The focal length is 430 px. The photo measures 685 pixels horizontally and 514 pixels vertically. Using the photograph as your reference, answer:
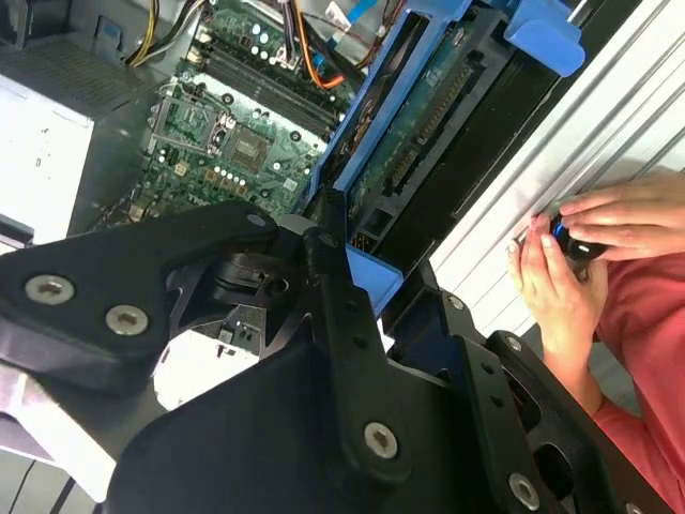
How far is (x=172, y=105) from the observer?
41.7 cm

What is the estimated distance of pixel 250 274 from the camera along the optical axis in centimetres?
10.5

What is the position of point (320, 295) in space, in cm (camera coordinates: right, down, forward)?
(-0.4, 0.8, 8.8)

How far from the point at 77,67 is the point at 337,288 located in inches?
14.10

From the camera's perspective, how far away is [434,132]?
0.117m

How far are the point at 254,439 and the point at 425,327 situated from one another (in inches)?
2.71

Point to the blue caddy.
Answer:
[398,84]

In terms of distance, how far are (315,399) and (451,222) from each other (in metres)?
0.074

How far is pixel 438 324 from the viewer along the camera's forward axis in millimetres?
114

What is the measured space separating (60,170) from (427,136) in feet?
0.996

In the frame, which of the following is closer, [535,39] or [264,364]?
[264,364]

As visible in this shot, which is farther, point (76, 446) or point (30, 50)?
point (30, 50)

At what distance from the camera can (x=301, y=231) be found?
11.9 cm

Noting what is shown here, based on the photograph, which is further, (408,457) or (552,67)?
(552,67)

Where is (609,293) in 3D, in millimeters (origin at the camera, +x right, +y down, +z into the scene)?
(462, 67, 724)

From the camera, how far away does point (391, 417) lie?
67mm

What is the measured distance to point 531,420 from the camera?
10.3 cm

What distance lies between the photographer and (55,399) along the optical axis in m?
0.061
